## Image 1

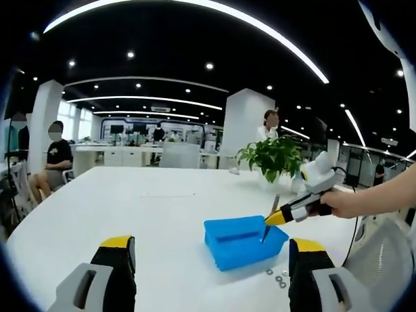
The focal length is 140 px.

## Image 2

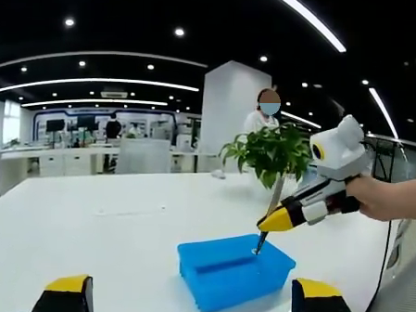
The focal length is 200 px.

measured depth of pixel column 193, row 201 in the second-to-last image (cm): 53.7
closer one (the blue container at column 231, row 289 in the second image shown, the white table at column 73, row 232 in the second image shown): blue container
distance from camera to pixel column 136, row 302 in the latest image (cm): 20.4
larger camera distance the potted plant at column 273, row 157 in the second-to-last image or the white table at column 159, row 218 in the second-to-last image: potted plant
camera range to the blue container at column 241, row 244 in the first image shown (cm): 28.9
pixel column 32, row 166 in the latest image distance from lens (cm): 226.3
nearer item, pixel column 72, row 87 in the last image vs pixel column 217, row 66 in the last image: pixel column 217, row 66 in the last image
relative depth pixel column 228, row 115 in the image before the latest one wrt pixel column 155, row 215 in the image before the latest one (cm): 337.8
